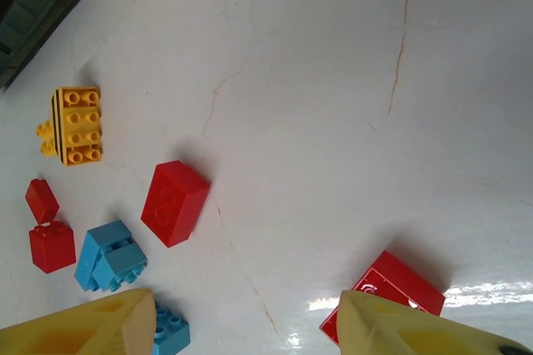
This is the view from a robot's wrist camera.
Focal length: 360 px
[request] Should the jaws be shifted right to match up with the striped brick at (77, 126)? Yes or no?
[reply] No
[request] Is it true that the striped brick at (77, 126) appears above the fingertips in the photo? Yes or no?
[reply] Yes
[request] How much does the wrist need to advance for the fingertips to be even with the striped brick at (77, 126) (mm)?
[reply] 203 mm
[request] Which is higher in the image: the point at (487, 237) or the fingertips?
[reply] The point at (487, 237)
